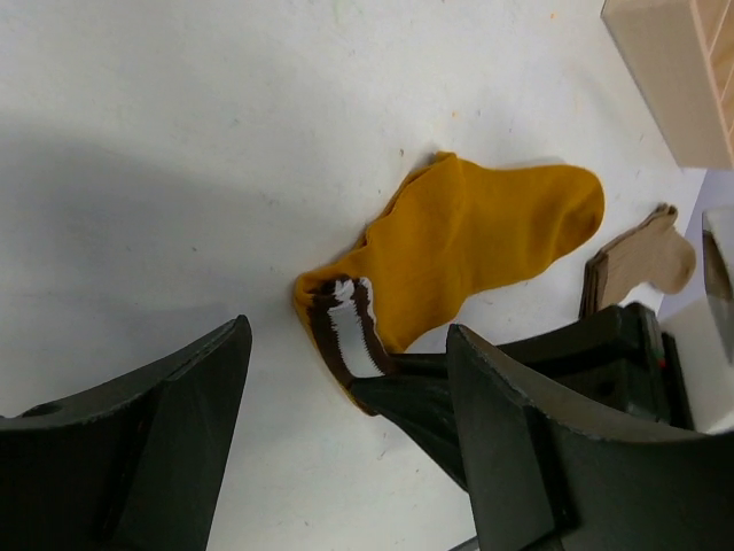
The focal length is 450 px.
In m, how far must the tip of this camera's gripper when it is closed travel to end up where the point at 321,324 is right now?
0.047

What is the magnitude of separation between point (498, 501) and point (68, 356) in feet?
0.449

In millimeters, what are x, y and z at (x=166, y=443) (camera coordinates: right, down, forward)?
(-40, 33, 89)

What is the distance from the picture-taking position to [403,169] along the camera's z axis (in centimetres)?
22.5

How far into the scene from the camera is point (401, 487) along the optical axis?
30.1cm

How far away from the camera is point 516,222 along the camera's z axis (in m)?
0.294

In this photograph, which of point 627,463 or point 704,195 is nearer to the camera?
point 627,463

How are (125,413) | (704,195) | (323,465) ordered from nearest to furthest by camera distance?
(125,413), (323,465), (704,195)

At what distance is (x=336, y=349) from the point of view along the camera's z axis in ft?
0.660

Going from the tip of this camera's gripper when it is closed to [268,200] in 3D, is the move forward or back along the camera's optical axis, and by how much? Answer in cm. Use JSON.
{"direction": "forward", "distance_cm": 3.0}

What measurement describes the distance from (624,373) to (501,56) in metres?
0.189

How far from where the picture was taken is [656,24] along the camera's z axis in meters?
0.308

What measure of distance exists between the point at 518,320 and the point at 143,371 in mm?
306

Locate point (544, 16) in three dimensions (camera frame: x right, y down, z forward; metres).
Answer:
(0.109, -0.160, 0.271)

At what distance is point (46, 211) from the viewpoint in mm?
131

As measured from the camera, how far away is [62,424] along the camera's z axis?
6.3 centimetres

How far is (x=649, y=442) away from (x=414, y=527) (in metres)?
0.329

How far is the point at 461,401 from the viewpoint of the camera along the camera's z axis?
0.128 metres

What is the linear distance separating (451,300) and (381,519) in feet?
0.508

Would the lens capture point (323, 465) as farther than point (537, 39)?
No

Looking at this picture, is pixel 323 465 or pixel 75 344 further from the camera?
pixel 323 465

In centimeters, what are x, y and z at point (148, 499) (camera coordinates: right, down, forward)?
(-4.0, 4.1, 8.2)

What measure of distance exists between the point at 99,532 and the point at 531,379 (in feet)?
0.276

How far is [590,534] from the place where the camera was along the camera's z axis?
0.198 feet

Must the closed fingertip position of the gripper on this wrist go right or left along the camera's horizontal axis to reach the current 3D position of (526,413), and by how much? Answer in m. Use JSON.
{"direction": "right", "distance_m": 0.034}

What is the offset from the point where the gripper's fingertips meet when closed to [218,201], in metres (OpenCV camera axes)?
(-0.048, -0.046, 0.016)

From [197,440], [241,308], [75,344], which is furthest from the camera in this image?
[241,308]
